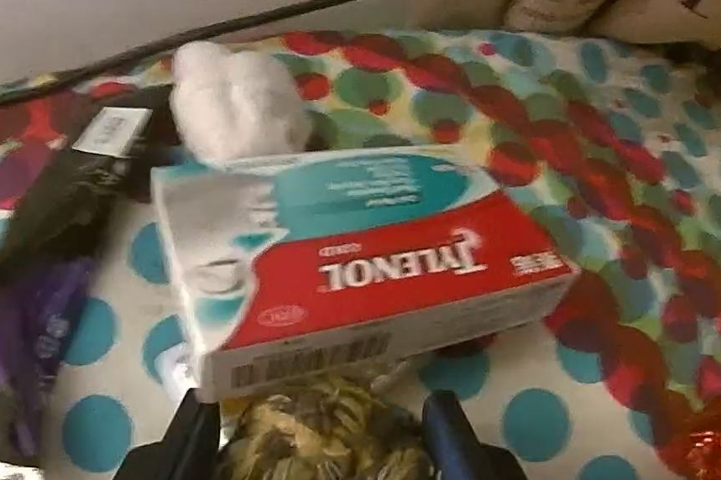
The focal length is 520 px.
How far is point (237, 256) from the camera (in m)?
0.12
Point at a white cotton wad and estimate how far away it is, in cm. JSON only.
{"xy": [236, 103], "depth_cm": 15.8}
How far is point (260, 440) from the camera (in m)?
0.10
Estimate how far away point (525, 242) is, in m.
0.14
